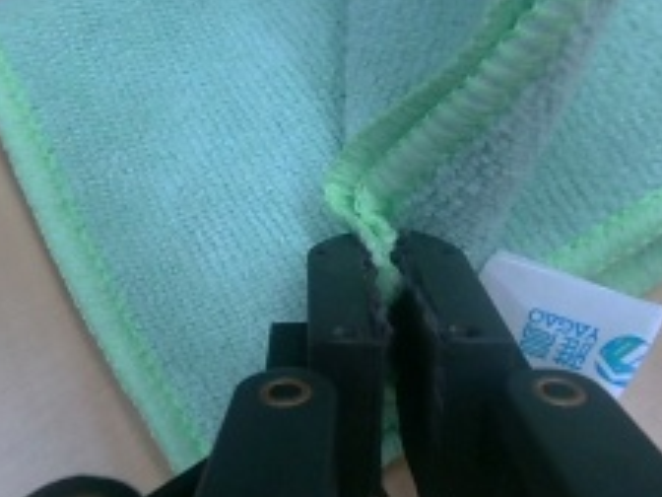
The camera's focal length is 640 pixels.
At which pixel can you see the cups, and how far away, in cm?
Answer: Not in frame
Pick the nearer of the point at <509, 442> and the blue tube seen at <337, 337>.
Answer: Blue tube not visible
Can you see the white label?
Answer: Yep
